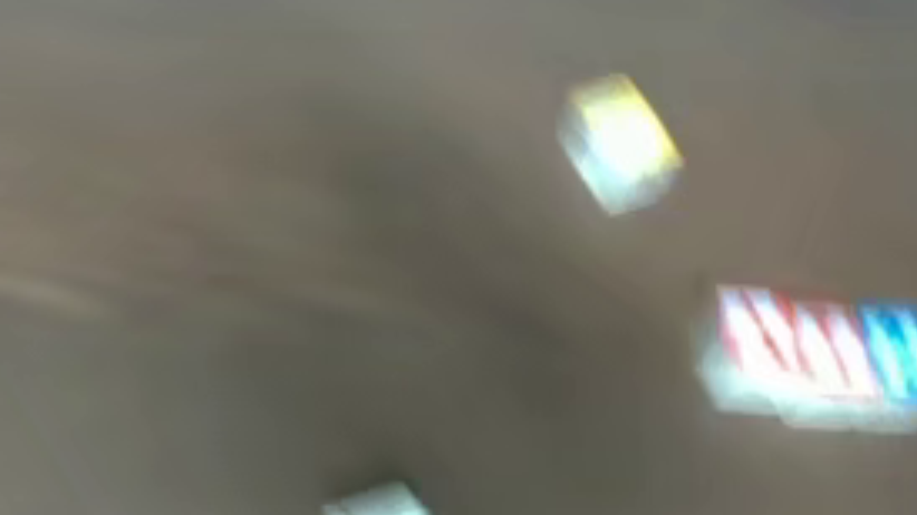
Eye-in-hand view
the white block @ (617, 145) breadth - 4.2 cm
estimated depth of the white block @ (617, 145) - 46.5 cm
